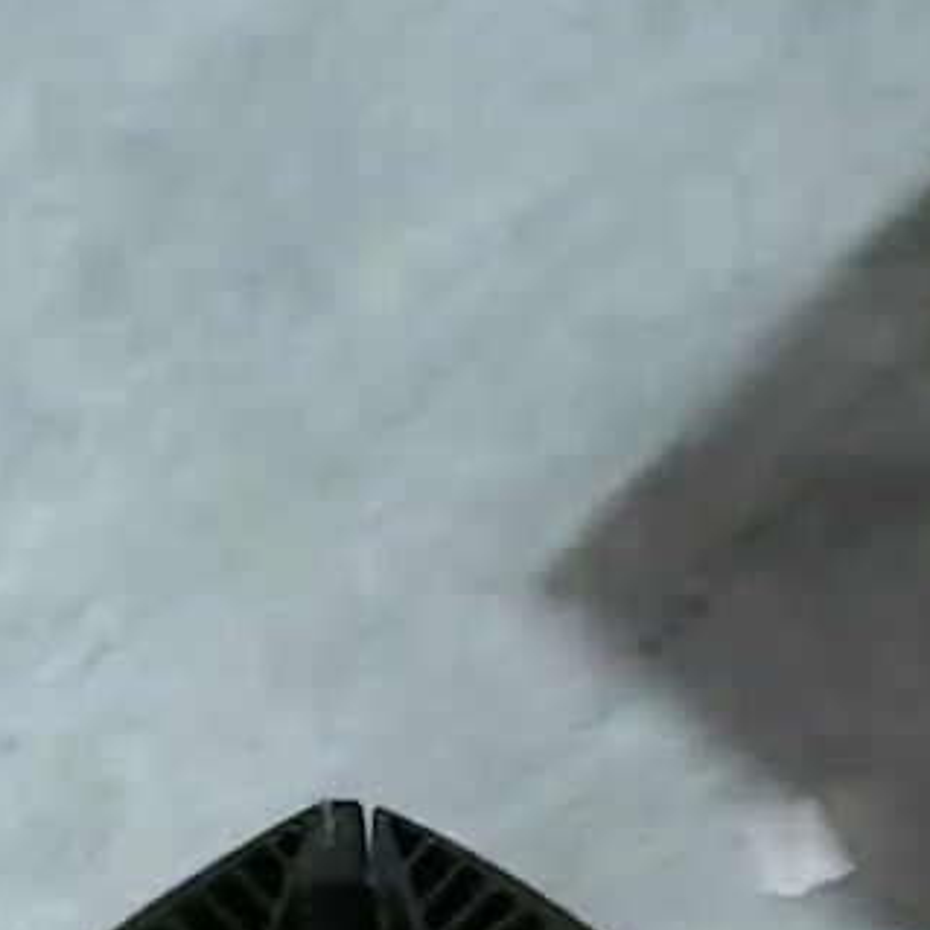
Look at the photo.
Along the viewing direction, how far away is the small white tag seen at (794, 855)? It's 23.7 centimeters away.
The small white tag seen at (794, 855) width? Probably around 1.5 centimeters.
